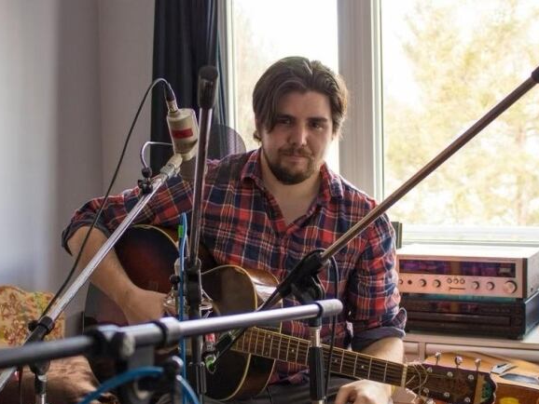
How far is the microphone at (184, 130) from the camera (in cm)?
136.9
